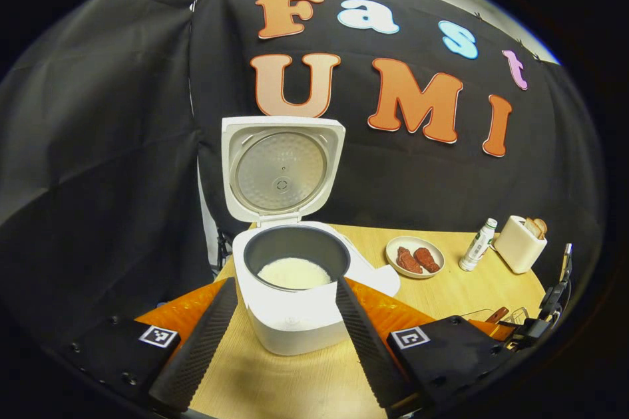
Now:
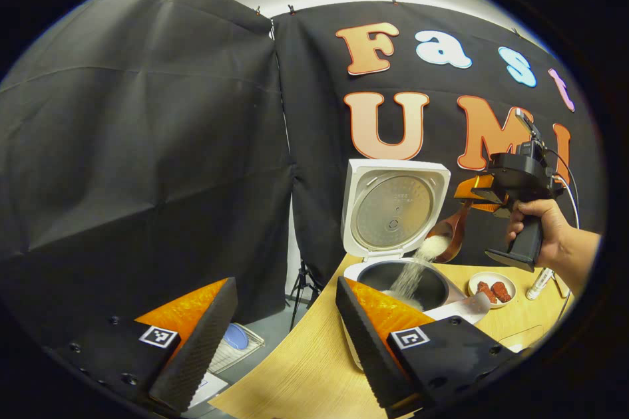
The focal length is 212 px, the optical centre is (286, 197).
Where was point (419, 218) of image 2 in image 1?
[312, 178]
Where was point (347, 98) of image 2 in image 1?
[254, 60]
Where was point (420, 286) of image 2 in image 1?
[323, 253]
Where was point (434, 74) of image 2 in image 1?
[352, 38]
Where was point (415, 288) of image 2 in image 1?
[318, 255]
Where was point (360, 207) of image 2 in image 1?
[238, 167]
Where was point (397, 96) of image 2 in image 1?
[305, 57]
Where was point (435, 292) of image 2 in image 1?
[338, 258]
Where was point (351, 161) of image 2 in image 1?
[224, 119]
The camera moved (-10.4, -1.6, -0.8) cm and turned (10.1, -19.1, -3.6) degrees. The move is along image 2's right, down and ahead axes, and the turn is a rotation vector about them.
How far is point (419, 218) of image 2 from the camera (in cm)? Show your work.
Same point in image 1: (312, 178)
Lens distortion: too large to triangulate
Depth by eye: about 42.0 cm
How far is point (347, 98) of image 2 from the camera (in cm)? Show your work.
Same point in image 1: (254, 60)
Lens distortion: too large to triangulate
Depth by eye: about 76.2 cm
